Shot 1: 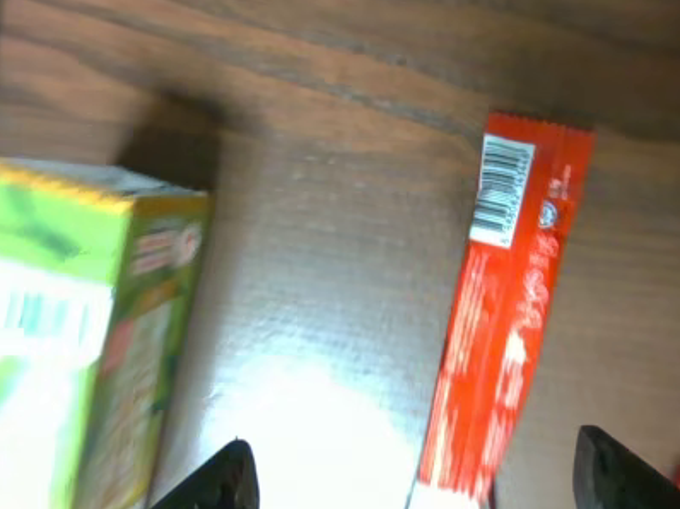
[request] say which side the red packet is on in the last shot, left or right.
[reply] right
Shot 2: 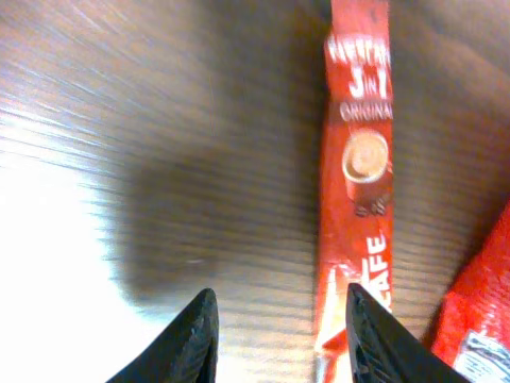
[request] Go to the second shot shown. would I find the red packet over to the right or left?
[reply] right
